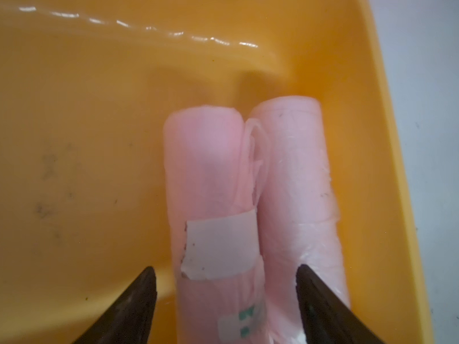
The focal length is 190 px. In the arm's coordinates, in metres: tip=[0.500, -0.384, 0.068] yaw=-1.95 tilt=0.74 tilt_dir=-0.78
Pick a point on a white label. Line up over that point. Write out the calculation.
White label: at (221, 245)
Where the gripper would land: (224, 277)
Offset right in the picture ≈ -0.005 m
Offset up in the picture ≈ 0.016 m
Picture right, in the arm's axes = (cos(yaw), sin(yaw)) = (cos(-1.95), sin(-1.95)) = (-0.370, -0.929)
Picture up, in the arm's axes = (-sin(yaw), cos(yaw)) = (0.929, -0.370)
Move = offset right * picture right + offset up * picture up = -0.005 * (-0.370, -0.929) + 0.016 * (0.929, -0.370) = (0.017, -0.001) m
Goal = tip + move = (0.500, -0.384) + (0.017, -0.001) = (0.517, -0.385) m
Length of the move = sqrt(0.017^2 + (-0.001)^2) = 0.017 m
Lined up to begin with (within 0.02 m)? 0.017 < 0.02, so yes
